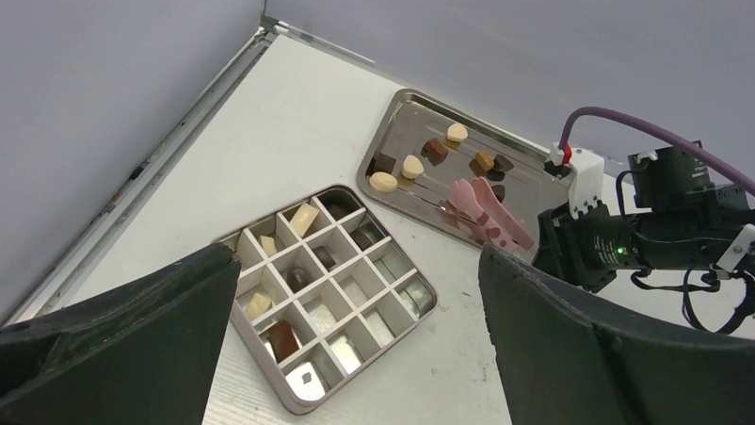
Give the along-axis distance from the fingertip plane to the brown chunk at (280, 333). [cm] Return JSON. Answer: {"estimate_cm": 7}
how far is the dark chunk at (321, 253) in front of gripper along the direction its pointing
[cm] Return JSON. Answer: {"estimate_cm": 16}
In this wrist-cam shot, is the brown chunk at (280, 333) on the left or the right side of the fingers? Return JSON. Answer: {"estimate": "left"}
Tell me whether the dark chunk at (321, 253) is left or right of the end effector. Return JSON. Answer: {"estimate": "left"}
